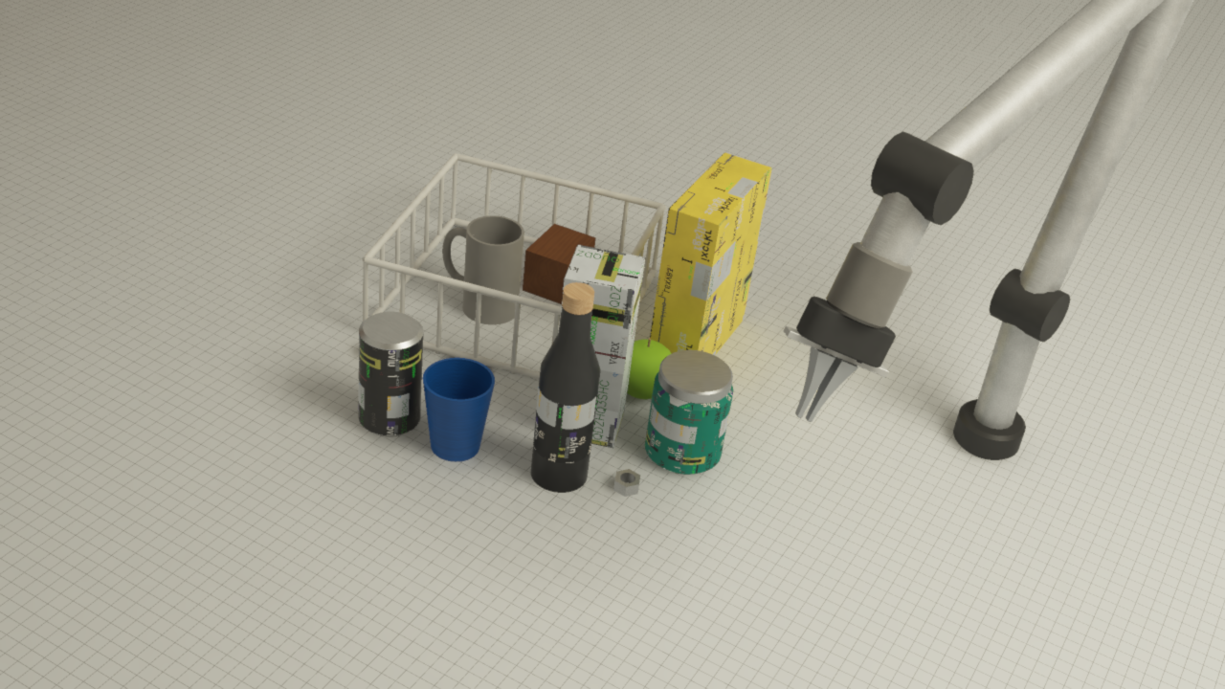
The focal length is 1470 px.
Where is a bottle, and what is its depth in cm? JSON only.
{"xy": [567, 398], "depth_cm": 145.1}
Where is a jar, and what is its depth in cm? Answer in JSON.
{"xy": [689, 411], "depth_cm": 151.1}
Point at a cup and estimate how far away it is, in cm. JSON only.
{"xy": [456, 416], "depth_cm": 149.9}
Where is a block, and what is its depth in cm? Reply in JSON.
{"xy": [551, 261], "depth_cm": 177.7}
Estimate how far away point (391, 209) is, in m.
1.944
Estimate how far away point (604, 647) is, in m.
1.356
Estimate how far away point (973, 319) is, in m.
1.874
